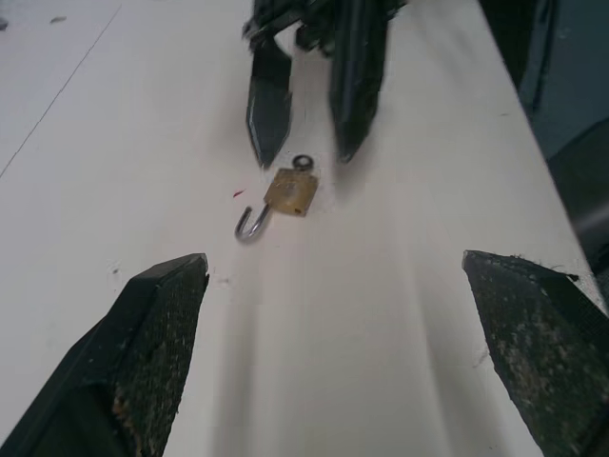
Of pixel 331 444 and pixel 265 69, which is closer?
pixel 331 444

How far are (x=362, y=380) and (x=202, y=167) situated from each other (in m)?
0.153

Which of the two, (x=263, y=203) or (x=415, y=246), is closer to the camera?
(x=415, y=246)

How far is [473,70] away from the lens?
0.728ft

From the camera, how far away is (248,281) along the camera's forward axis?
0.579 feet

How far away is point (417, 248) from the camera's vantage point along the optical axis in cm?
16.4

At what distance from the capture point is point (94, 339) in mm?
62

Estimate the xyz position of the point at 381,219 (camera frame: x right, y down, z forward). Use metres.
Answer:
(0.036, -0.005, 0.177)

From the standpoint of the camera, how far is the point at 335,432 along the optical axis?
133 millimetres

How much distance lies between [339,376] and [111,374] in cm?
10.3

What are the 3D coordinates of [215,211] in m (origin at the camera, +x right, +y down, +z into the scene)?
(-0.049, -0.010, 0.205)

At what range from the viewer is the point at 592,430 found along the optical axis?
6.0 cm

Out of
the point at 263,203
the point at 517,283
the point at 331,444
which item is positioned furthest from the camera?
the point at 263,203

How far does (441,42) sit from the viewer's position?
243mm

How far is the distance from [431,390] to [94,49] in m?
0.417

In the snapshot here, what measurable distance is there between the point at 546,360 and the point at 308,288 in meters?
0.107

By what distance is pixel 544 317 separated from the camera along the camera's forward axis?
0.069m

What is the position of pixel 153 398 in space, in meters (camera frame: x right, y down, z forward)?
(-0.027, 0.031, 0.067)

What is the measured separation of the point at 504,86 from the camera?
0.689 feet

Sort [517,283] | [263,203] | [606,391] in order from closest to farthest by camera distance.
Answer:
[606,391]
[517,283]
[263,203]

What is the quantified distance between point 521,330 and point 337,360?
0.273 feet

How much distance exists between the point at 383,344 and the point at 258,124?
11.9 centimetres

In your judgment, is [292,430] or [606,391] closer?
[606,391]
